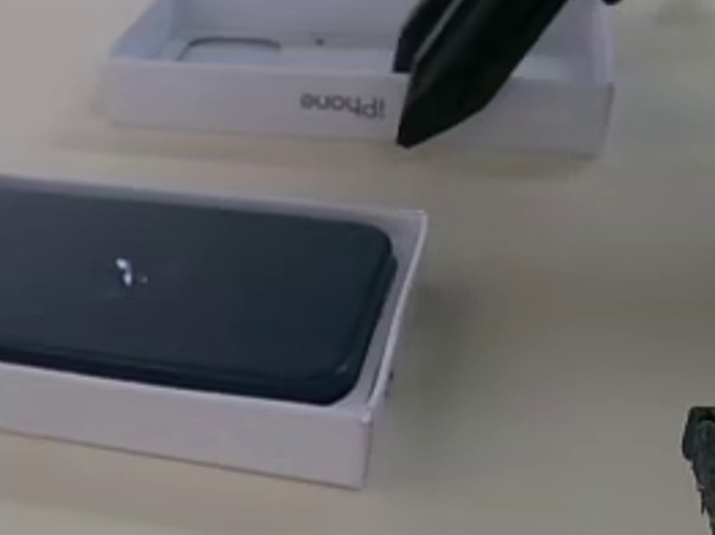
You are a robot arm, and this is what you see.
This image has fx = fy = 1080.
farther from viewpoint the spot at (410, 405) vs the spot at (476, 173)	spot at (476, 173)
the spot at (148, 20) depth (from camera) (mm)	441
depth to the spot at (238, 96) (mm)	393
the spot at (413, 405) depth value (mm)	262
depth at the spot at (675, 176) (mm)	365
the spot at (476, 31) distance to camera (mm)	349
